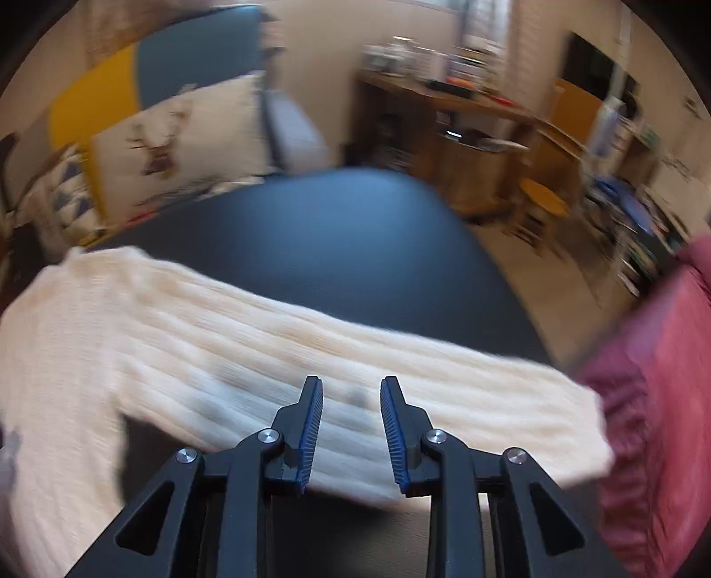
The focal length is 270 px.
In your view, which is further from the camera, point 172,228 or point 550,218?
point 550,218

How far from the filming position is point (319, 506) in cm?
13.4

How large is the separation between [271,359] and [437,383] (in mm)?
111

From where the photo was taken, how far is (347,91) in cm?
86.4

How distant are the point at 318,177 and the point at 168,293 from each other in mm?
233

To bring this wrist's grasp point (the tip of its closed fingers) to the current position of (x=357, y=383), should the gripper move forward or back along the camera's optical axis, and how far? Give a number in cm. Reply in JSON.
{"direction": "forward", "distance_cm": 3.9}

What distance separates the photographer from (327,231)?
26.7cm

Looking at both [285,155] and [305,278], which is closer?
[305,278]

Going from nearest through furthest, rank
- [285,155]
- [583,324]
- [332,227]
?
[332,227] → [285,155] → [583,324]

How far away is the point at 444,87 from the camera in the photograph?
0.578m

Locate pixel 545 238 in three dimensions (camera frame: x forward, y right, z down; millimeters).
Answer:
(984, 893, -322)

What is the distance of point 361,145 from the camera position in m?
1.054

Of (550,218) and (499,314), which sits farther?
(550,218)

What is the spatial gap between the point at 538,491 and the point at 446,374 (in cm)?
12.6

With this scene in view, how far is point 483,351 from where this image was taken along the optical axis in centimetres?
19.4

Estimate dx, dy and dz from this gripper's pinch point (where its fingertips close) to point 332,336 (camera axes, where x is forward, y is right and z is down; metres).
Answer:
(0.056, -0.013, -0.018)

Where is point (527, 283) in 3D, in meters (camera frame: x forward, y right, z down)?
(0.919, 0.708, -0.102)

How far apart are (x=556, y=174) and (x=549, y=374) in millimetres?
1583

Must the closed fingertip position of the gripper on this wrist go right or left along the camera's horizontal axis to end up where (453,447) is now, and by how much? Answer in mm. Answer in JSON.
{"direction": "right", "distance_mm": 30}

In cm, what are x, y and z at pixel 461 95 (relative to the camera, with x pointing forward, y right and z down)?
(57.4, 32.9, -63.1)

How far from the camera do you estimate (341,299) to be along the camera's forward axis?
222mm

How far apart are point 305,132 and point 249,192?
21.4 centimetres

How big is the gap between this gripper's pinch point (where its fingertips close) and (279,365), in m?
0.064

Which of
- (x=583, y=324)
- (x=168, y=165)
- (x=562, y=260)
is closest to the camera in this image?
(x=168, y=165)

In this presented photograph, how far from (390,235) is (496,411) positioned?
0.616 ft

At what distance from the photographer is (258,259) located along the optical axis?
24.6 cm

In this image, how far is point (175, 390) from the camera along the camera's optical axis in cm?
15.6
